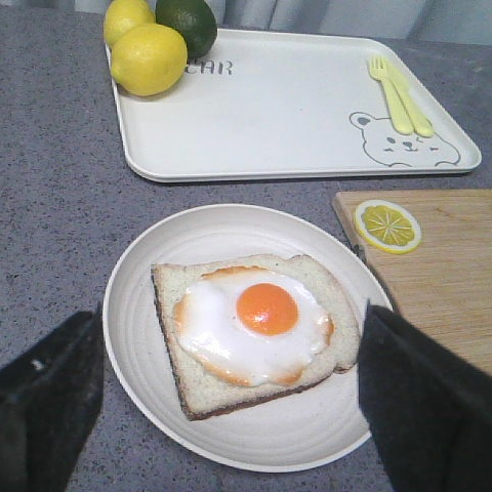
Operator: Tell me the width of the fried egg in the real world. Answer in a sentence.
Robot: The breadth of the fried egg is about 8.8 centimetres.
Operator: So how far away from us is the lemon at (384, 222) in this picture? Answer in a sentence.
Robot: The photo places the lemon at (384, 222) at a depth of 43.2 centimetres.
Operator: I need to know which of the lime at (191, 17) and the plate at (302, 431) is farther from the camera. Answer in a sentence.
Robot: Of the lime at (191, 17) and the plate at (302, 431), the camera is farther from the lime.
